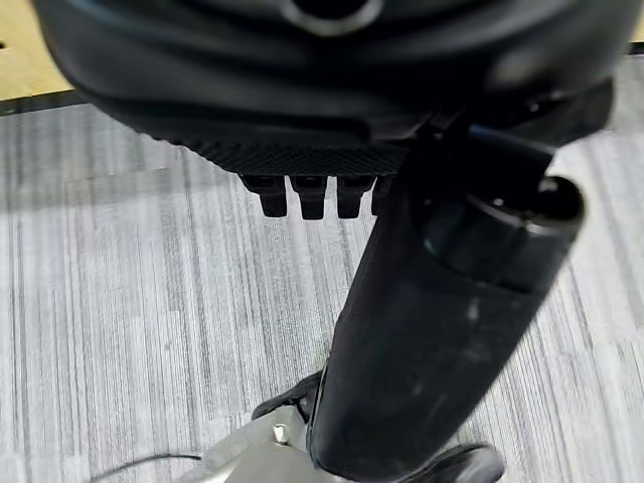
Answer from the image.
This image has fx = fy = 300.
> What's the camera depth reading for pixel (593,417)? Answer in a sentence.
The image puts pixel (593,417) at a depth of 22.8 in.
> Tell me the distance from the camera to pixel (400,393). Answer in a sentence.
From the lens, pixel (400,393) is about 2.5 in away.
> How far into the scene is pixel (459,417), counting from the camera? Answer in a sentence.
Looking through the camera, pixel (459,417) is about 2.6 in away.
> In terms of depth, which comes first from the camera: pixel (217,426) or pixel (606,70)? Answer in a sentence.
Comparing pixel (217,426) and pixel (606,70), the smaller distance from the camera belongs to pixel (606,70).
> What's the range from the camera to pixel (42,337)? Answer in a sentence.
Seen from the camera, pixel (42,337) lies at a depth of 21.6 in.
